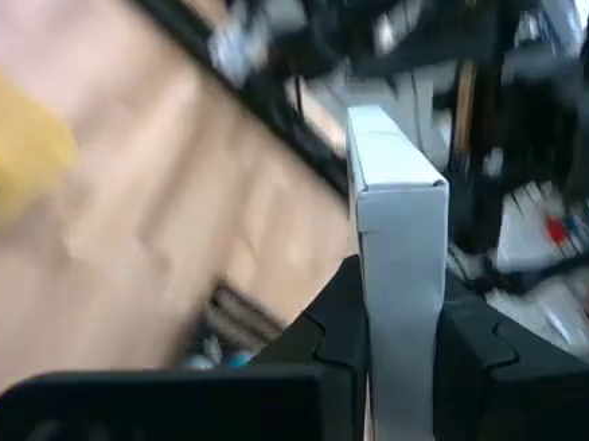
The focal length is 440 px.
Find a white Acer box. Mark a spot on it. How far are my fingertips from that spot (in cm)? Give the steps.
Where the fingertips would meet: at (391, 279), depth ~ 11.0 cm
White Acer box: at (398, 187), depth ~ 7.2 cm
Forward = object depth - fingertip depth = 7.2 - 11.0 = -3.8 cm
Right of the fingertips ~ -0.2 cm
Down from the fingertips ~ -2.2 cm
Total distance = sqrt(forward**2 + right**2 + down**2) = sqrt((-3.8)**2 + (-0.2)**2 + (-2.2)**2) = 4.4 cm
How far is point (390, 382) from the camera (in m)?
0.084
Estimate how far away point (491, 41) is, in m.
0.230
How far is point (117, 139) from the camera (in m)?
0.431
